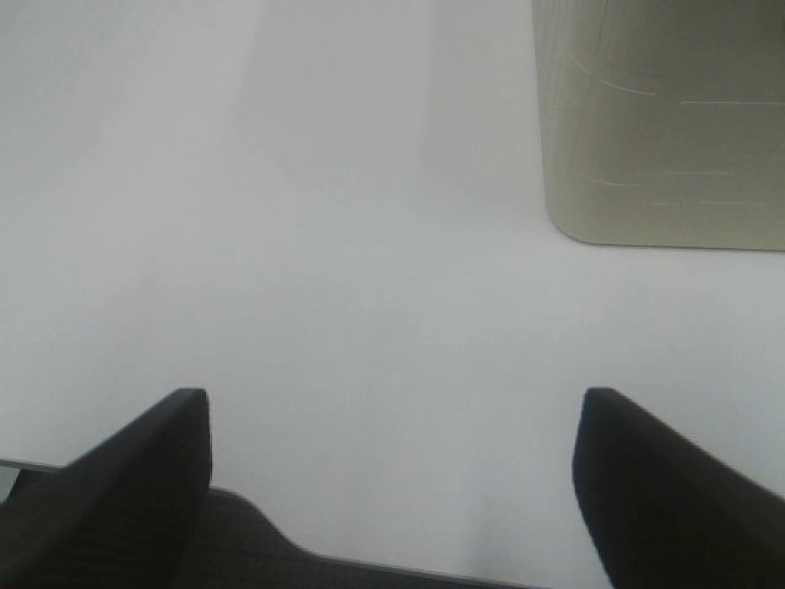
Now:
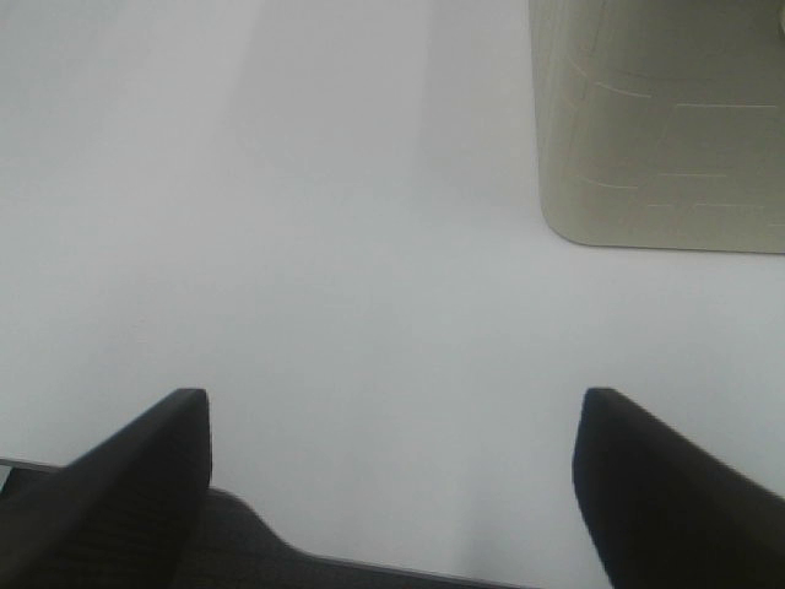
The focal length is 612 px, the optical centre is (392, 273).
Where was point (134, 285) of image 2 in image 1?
[140, 286]
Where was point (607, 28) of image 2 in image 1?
[611, 27]
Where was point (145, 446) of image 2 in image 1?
on the gripper
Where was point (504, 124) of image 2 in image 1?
[509, 123]
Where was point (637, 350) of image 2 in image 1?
[643, 349]
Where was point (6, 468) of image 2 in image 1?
[13, 469]
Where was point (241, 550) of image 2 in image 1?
[247, 550]
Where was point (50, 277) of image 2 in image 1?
[58, 279]
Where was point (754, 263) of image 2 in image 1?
[762, 261]
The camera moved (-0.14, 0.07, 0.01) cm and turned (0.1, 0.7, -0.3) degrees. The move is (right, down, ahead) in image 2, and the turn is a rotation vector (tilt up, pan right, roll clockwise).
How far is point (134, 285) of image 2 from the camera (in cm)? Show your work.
In image 1: (140, 286)
Lens distortion: small
Without the rotation = (140, 286) rotated by (-0.1, -0.7, 0.3) degrees = (131, 286)
Parallax in x = 131 - 134 = -3 px, too small to triangulate
Depth ≈ 39.5 cm
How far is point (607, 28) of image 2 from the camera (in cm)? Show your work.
In image 1: (611, 27)
Lens distortion: small
Without the rotation = (611, 27) rotated by (-0.1, -0.7, 0.3) degrees = (604, 30)
Parallax in x = 604 - 607 = -3 px, too small to triangulate
Depth ≈ 26.8 cm
